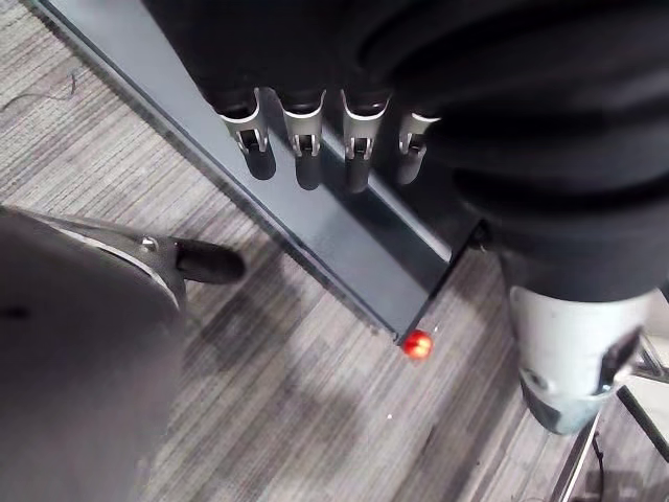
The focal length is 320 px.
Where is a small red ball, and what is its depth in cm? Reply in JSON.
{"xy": [417, 344], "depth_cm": 63.8}
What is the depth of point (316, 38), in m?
0.07
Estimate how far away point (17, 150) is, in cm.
46.3
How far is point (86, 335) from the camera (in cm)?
13.5
